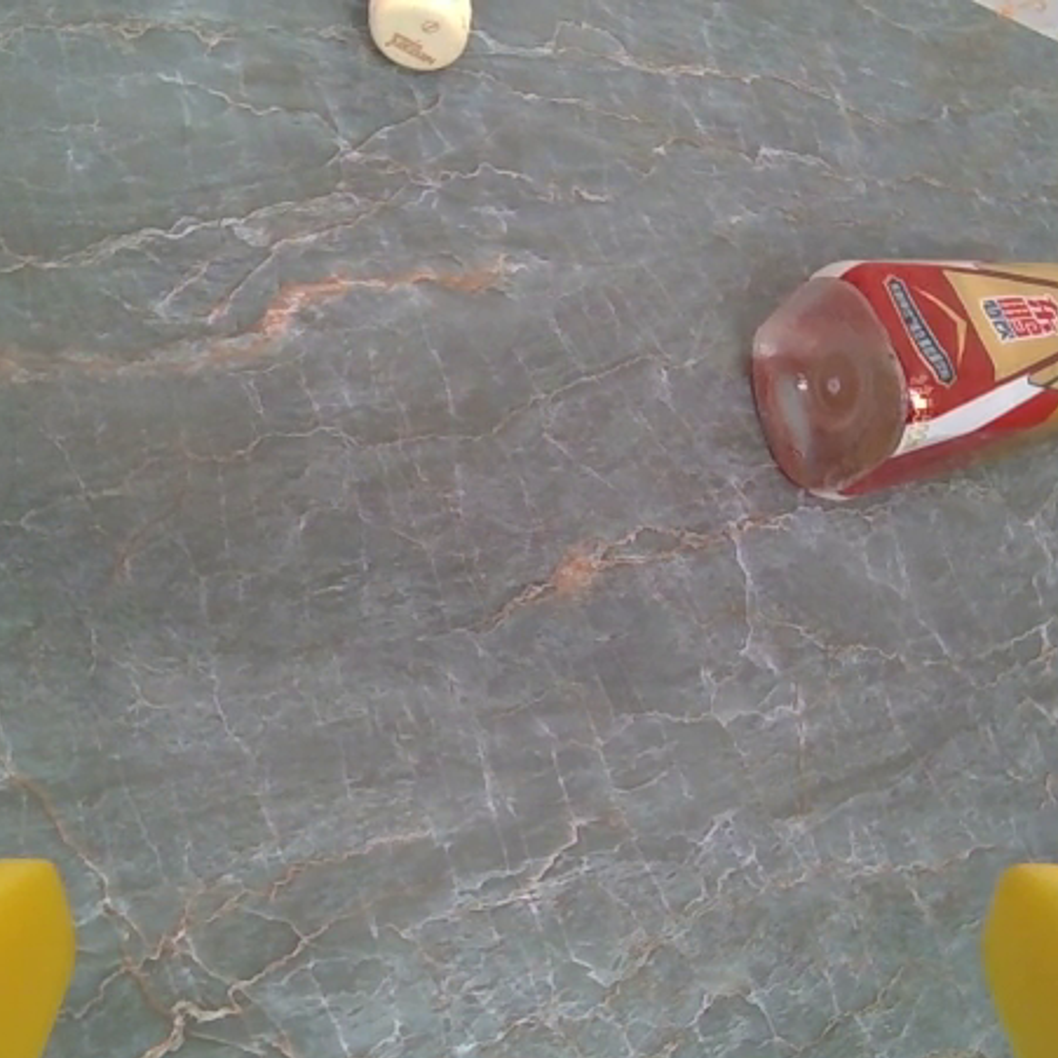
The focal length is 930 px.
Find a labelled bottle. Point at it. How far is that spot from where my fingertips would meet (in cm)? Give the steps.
Where the fingertips would meet: at (525, 906), depth: about 9.4 cm
Labelled bottle: at (897, 374), depth: about 26.8 cm
Ahead = object depth - fingertip depth = 26.8 - 9.4 = 17.4 cm
Right of the fingertips: about 11.0 cm
Down from the fingertips: about -9.0 cm
Distance = sqrt(ahead^2 + right^2 + down^2) = sqrt(17.4^2 + 11.0^2 + (-9.0)^2) = 22.5 cm
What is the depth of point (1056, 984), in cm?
8.2
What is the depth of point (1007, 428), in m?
0.291
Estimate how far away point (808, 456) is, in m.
0.307
